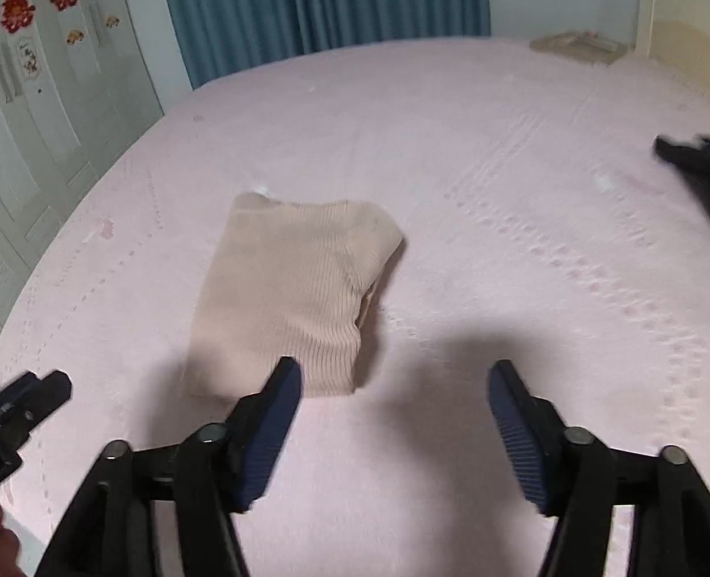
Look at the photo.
Quick one: depth of the surface at (418, 505)?
231 millimetres
Between the surface at (383, 137) and the surface at (410, 379), how far is it?
478 millimetres
I want to know how far the surface at (410, 379) is from the camera.
305 millimetres
Let me know the depth of the surface at (383, 137).
618 millimetres
